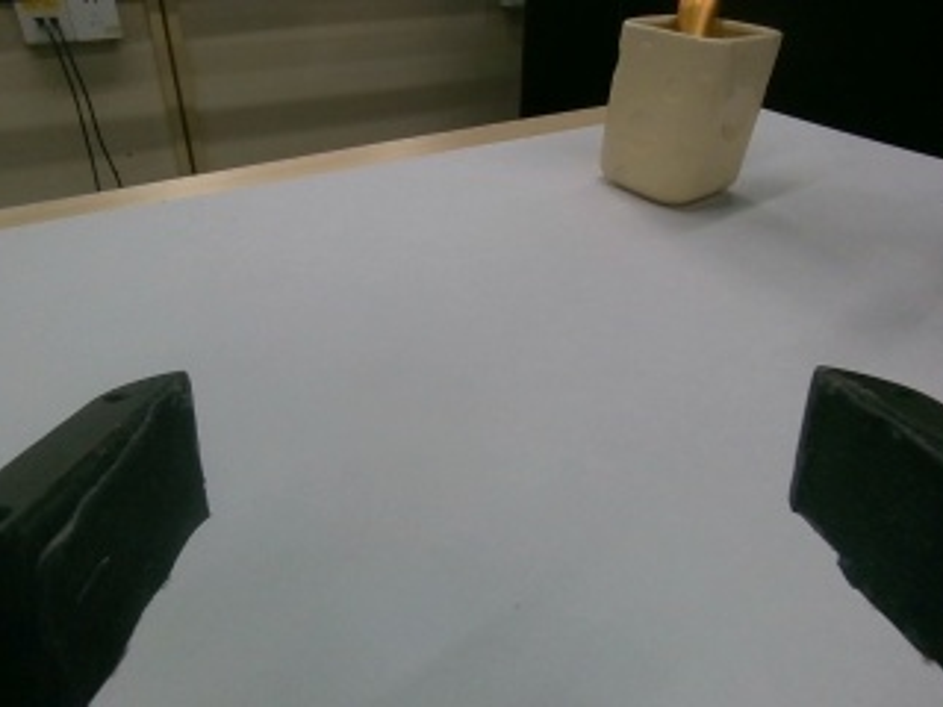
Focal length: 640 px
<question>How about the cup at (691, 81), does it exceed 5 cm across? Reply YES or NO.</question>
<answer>YES</answer>
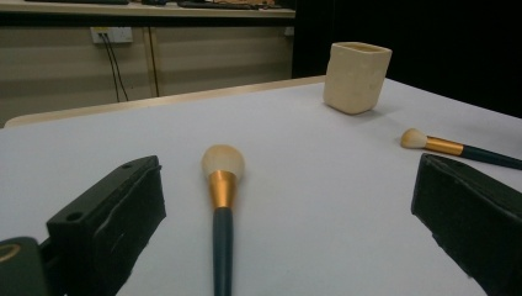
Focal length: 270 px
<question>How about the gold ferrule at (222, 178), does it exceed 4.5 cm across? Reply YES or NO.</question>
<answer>NO</answer>
